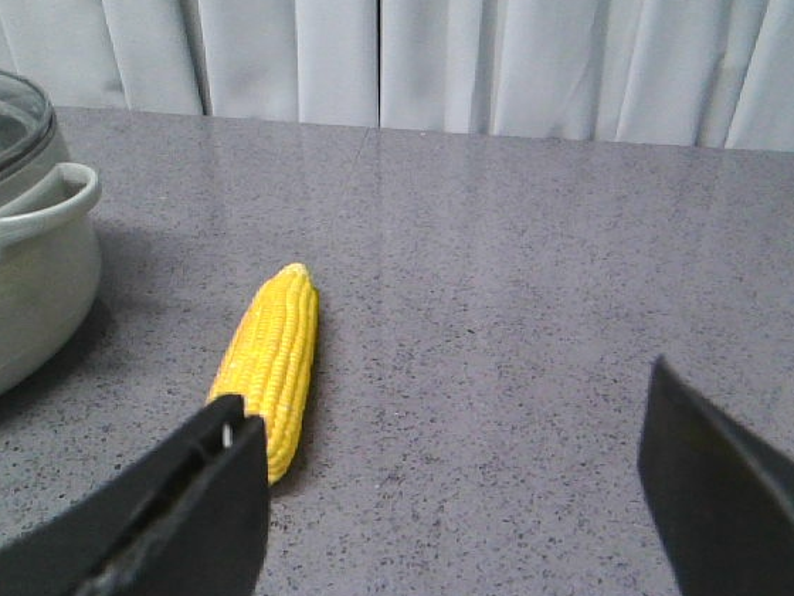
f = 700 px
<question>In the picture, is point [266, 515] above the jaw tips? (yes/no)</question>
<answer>No.</answer>
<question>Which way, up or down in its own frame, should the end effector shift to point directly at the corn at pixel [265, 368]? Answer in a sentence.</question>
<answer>Go down.</answer>
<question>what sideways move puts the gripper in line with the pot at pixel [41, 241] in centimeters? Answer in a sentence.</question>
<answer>It comes to 21.8 cm to the left.</answer>
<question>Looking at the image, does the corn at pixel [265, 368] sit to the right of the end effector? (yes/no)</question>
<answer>no</answer>
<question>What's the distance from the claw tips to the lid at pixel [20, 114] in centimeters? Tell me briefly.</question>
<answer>43.2 cm.</answer>
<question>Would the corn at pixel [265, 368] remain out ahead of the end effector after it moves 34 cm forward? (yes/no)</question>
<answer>no</answer>
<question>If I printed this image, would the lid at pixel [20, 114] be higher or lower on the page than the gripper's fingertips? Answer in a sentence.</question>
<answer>In the image, the lid at pixel [20, 114] appears higher than the gripper's fingertips.</answer>
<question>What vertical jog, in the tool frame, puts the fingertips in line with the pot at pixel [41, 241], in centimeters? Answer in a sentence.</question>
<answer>The gripper should go 6.0 cm down.</answer>
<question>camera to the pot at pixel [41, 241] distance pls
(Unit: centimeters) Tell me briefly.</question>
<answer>Roughly 37.9 cm from the viewpoint.</answer>
